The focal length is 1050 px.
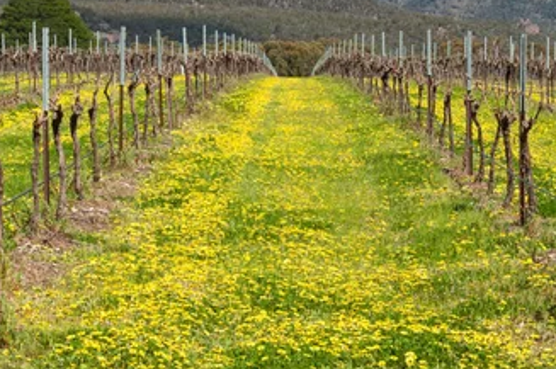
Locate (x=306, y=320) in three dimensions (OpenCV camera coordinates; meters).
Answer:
(0.36, 1.68, 13.08)

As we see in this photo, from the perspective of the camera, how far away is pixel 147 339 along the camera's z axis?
11.8 metres

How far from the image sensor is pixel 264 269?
15823 millimetres

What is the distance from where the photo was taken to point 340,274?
15.7 meters

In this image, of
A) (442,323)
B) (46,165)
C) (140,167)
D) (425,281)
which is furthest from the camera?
(140,167)

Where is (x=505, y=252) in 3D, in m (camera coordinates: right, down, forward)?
(3.68, 1.09, 17.08)

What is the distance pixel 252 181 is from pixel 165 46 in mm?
56183

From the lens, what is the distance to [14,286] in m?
13.7

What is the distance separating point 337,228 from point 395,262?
2.70 metres

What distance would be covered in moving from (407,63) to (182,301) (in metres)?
60.3

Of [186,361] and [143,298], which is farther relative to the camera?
[143,298]

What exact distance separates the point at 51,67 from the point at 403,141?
37232 millimetres

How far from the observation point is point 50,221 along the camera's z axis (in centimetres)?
1759

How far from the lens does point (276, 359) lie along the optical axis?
11.3 m

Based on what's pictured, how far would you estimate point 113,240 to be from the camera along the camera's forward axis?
17.2 metres

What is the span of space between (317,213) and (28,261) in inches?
284

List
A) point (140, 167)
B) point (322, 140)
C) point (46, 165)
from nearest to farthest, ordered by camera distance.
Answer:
point (46, 165) → point (140, 167) → point (322, 140)

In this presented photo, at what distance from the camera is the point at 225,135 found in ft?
112

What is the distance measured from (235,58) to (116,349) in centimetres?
6517

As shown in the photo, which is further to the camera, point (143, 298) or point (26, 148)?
point (26, 148)

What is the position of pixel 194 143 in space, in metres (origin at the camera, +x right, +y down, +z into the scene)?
(-2.51, -1.23, 31.47)

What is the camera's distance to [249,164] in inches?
1079

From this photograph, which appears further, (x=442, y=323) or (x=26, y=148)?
(x=26, y=148)
